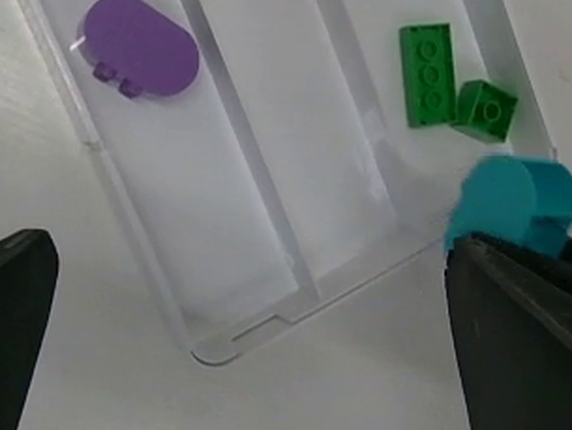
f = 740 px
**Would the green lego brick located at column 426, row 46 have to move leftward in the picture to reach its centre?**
Yes.

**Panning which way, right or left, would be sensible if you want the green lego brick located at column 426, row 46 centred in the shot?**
Right.

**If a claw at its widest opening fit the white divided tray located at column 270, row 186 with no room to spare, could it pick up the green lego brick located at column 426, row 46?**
Yes.

